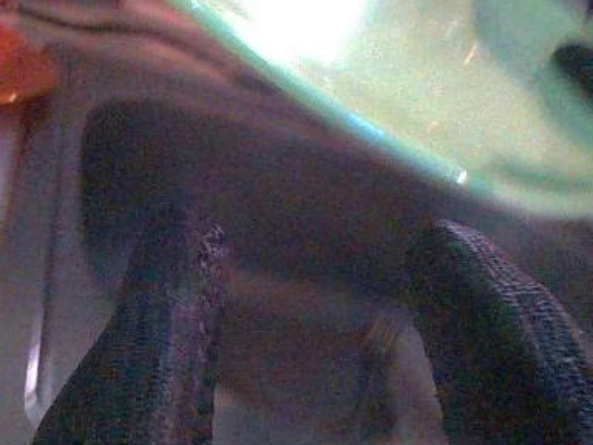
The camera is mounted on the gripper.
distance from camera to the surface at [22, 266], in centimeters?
~22.7 cm
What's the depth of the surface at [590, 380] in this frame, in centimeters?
~6.5 cm
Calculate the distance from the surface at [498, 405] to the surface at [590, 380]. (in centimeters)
~1.1 cm
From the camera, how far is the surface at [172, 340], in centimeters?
~6.7 cm
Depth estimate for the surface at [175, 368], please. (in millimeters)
~65 mm
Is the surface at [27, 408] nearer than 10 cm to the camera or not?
nope
